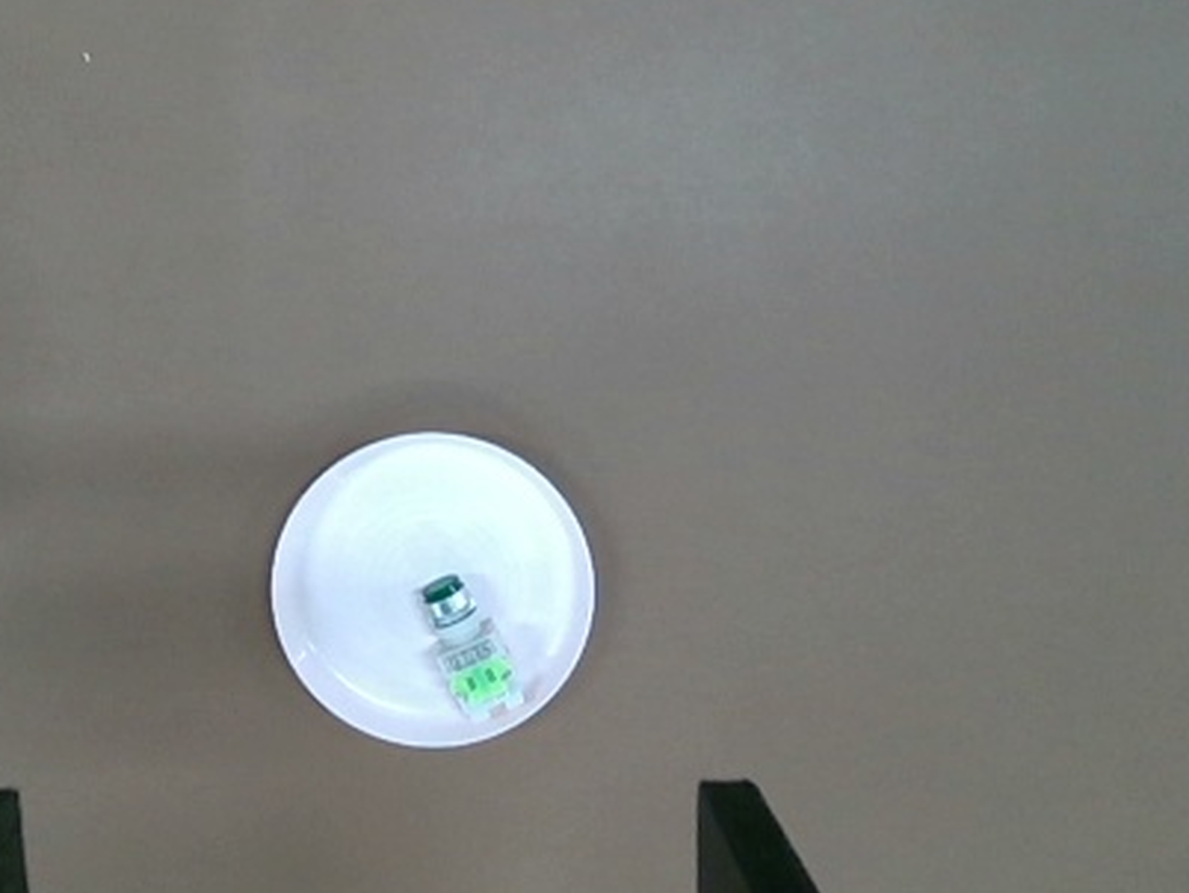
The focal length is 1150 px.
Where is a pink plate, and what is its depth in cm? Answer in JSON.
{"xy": [359, 622], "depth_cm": 66.7}
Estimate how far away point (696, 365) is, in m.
0.65
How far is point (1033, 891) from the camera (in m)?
0.68
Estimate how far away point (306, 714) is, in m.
0.68
